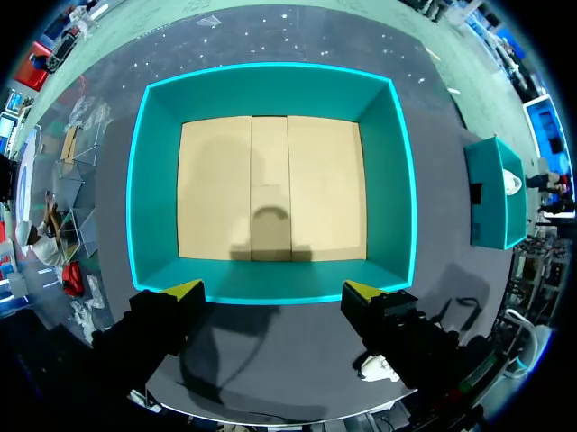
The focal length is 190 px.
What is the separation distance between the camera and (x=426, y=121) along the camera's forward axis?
338mm

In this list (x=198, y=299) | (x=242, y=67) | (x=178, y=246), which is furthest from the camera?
(x=178, y=246)

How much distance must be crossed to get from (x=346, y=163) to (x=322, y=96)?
0.423 feet

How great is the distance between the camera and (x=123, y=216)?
1.044 ft

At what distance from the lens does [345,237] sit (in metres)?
0.33

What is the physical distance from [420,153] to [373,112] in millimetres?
185

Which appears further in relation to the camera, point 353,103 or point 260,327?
point 260,327

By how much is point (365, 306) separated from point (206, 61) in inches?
20.58

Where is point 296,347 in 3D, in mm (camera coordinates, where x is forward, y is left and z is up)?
(335, -30, -282)

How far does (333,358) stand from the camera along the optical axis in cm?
33.9

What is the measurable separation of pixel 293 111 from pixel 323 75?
106mm

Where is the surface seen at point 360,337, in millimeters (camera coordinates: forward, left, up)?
(341, -176, -278)

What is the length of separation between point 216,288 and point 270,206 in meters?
0.16

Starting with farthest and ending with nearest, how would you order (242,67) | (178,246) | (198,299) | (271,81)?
(178,246), (271,81), (242,67), (198,299)

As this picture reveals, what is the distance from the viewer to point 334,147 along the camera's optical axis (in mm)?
327

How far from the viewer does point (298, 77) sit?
21.7cm

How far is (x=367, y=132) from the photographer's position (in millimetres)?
299

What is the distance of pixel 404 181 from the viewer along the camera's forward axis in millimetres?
212

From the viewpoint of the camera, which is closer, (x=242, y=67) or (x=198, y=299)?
(x=198, y=299)

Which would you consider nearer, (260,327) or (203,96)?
(203,96)

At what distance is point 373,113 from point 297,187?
0.19 m

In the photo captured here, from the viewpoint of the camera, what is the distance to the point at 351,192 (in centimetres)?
32.9

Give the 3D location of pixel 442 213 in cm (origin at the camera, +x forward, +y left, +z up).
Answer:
(34.4, -38.9, 0.4)
